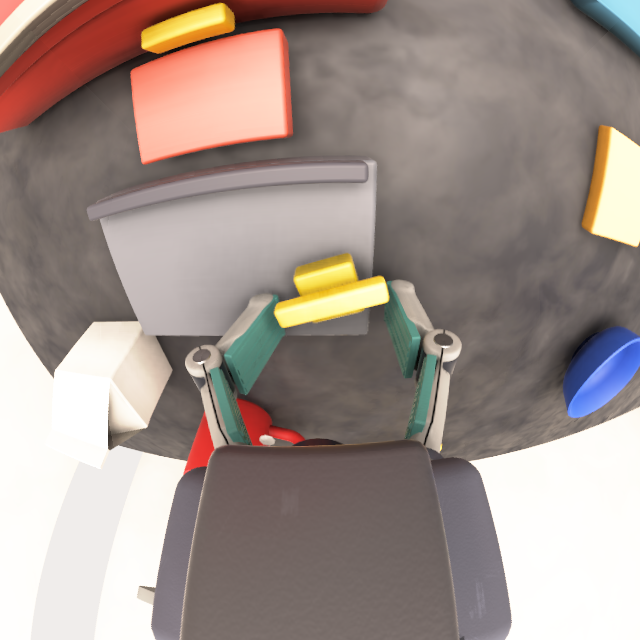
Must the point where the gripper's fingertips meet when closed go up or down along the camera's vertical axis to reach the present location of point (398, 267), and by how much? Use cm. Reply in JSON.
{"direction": "up", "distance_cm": 2.9}

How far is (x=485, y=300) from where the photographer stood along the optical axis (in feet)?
0.545

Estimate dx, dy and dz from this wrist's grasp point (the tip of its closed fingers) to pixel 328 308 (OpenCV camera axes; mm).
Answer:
(1, -3, -23)

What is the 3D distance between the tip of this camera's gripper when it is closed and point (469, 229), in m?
0.096

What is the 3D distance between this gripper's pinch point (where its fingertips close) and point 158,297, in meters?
0.094

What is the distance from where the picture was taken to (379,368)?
207 millimetres

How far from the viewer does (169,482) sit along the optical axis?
1.080 metres

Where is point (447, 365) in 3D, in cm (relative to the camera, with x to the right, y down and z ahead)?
(4.7, 1.7, 9.5)

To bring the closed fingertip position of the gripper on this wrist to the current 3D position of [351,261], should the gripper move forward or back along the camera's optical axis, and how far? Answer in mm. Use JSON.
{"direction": "back", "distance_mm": 23}

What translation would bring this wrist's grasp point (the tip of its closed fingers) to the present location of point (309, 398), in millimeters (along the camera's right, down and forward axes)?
(-12, 69, 96)

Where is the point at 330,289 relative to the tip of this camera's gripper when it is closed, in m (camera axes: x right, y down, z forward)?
(0.002, -0.011, -0.022)

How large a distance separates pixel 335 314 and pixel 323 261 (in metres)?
0.024

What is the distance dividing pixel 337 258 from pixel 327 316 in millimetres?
25

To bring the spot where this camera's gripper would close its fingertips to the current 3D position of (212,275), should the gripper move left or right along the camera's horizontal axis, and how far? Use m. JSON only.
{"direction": "left", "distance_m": 0.056}

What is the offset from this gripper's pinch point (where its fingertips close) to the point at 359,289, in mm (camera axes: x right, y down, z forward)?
(13, -10, -28)

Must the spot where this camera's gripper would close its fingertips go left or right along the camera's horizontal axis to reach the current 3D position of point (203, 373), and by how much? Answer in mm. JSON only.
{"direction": "left", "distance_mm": 45}

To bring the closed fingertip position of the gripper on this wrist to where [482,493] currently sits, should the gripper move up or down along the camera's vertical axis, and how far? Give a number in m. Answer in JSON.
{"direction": "down", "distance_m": 0.038}

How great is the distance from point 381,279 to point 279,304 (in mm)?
44

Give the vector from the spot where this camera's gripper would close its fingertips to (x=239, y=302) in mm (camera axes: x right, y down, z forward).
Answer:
(-44, -7, 3)

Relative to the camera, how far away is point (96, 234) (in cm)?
14.1
